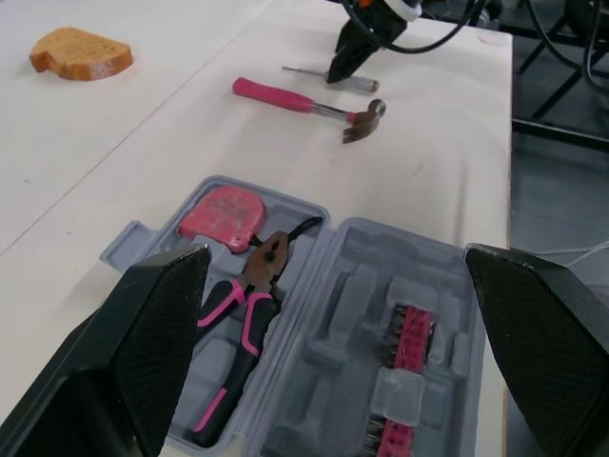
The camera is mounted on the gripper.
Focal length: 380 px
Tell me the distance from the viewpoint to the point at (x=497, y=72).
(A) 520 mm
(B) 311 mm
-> (A)
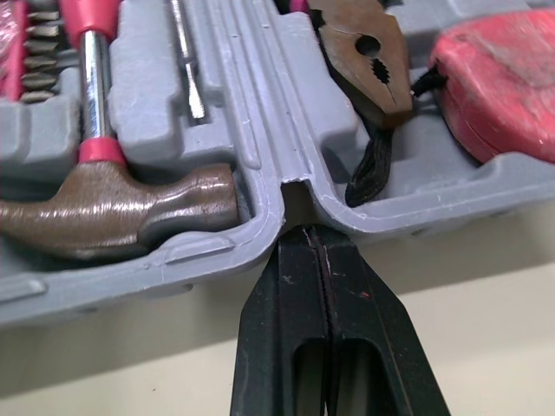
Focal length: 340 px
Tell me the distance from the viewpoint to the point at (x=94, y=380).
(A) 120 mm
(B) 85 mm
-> (B)
